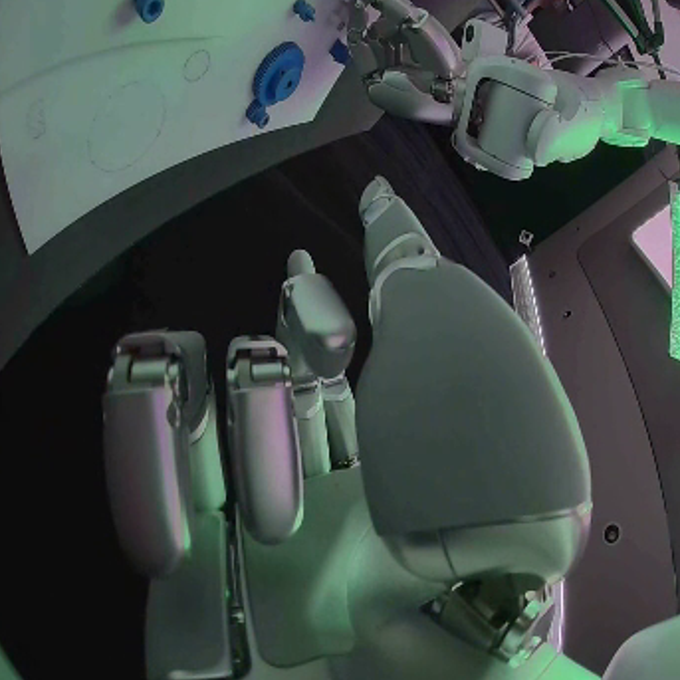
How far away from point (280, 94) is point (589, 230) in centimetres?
274.7

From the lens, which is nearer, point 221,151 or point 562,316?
point 221,151

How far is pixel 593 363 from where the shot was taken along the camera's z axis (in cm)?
115.0

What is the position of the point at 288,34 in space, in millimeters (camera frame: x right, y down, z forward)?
(-56, -226, 183)

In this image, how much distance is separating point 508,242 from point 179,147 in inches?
110.01

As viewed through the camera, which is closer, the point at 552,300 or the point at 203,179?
the point at 203,179

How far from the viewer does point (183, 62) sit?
0.13m

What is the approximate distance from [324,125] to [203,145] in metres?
0.29

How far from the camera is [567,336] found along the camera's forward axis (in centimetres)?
139.6

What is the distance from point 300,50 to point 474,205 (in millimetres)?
2543

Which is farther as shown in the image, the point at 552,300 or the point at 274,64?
the point at 552,300

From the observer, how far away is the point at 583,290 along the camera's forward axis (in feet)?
4.73

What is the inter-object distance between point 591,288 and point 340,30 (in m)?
2.18

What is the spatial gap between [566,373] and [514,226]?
1.41 metres

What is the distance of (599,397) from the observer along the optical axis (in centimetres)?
103.5

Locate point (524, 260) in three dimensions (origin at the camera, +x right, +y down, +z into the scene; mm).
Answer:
(1829, -614, 2200)

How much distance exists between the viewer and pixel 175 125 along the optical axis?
0.17 meters

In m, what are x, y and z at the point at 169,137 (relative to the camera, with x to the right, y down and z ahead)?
(-0.150, -0.133, 0.178)

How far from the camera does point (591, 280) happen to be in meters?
1.42

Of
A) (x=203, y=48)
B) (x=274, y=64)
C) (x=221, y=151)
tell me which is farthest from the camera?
(x=221, y=151)

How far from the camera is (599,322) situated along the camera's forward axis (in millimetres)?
1226

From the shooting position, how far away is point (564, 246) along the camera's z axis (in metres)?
1.82

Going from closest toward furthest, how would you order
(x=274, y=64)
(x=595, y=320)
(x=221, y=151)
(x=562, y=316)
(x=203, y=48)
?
(x=203, y=48)
(x=274, y=64)
(x=221, y=151)
(x=595, y=320)
(x=562, y=316)
